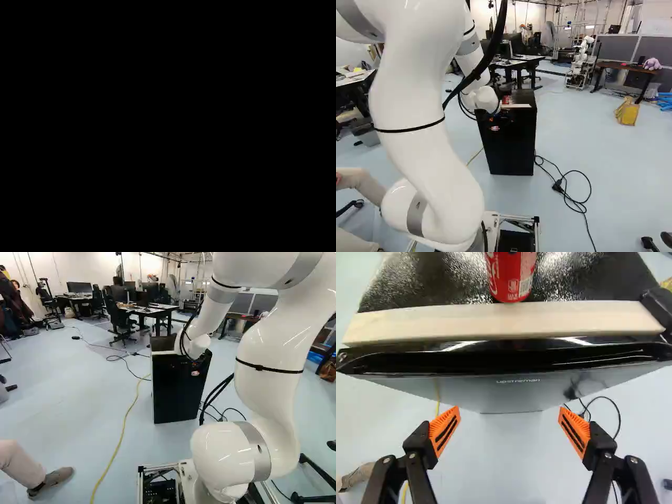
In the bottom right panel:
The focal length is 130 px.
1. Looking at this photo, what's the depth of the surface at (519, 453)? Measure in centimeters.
83.9 cm
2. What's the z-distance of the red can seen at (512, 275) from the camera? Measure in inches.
5.5 in
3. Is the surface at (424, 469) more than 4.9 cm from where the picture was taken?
yes
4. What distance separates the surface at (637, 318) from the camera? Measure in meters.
0.166 m
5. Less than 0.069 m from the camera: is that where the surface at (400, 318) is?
no
